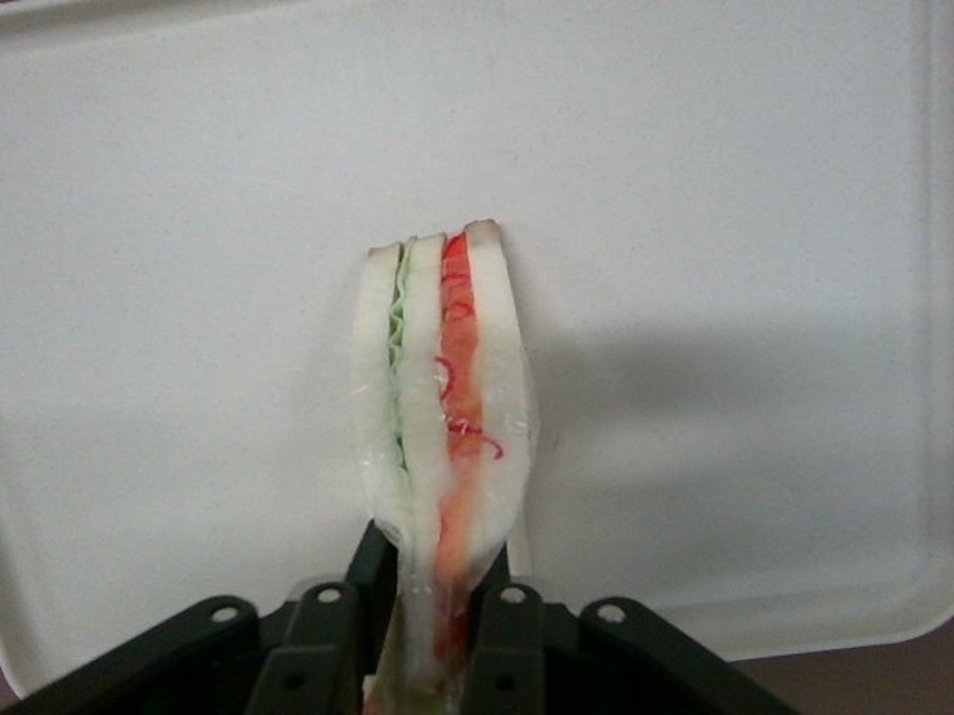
To center the gripper on the tray at column 716, row 224, go left or right? Reply in plain English.
Right, as far as I can tell.
how do i move the hand so it points straight at the sandwich at column 440, row 402, left/right and up/down
Reply in plain English.
2 mm to the right and 44 mm up, roughly.
How far forward, along the gripper's axis, is the tray at column 716, row 224 from the tips of the jaws? Reply in plain English.
53 mm along the approach axis.
In the wrist cam, what up/down offset separates the end effector's pointing axis from the tray at column 716, row 224? Reply in plain English.
94 mm up relative to the gripper axis.
